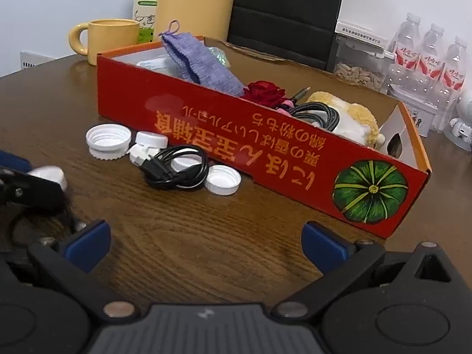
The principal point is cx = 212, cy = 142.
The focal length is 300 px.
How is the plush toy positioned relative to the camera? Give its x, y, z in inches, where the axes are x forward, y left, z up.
[10.4, -5.9, 1.1]
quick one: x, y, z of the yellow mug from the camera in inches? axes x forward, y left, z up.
[17.7, 6.7, 7.9]
